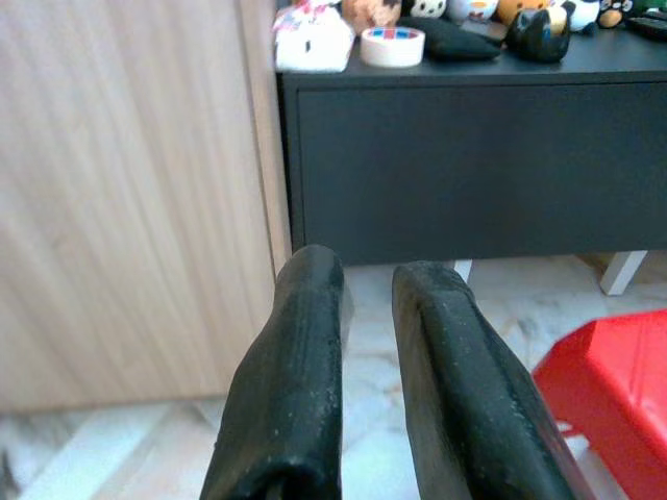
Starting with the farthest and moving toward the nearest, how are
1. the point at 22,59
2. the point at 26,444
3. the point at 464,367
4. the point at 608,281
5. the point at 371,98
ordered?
the point at 608,281 > the point at 26,444 > the point at 371,98 > the point at 22,59 > the point at 464,367

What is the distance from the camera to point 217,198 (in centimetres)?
46.0

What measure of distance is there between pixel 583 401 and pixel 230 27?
439 millimetres

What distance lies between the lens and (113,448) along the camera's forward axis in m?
0.726

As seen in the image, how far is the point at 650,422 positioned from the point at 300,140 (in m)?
0.493

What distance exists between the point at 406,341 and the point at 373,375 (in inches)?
31.41

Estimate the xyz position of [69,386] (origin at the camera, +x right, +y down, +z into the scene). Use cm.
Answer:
(-41.1, 21.1, 65.1)

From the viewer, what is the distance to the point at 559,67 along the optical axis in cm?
60.6

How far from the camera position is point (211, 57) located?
36.9 centimetres

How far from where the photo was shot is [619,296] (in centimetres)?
101.0

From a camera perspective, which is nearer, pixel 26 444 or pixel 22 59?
pixel 22 59

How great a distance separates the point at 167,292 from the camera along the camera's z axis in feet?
1.772

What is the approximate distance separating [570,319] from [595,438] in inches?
26.48

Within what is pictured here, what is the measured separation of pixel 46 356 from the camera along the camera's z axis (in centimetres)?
60.1

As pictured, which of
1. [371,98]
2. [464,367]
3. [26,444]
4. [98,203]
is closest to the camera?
[464,367]

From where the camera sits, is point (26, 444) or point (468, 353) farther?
point (26, 444)

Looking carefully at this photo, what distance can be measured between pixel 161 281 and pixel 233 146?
0.213 metres

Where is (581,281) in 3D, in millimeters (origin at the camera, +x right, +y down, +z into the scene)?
(611, 79, 1050)

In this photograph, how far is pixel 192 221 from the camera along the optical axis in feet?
1.561

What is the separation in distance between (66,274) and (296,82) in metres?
0.372

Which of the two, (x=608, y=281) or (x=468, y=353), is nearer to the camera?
(x=468, y=353)

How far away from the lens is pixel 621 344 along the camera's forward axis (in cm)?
35.9

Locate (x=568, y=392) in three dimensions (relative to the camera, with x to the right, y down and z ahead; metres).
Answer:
(0.210, 0.128, 0.381)
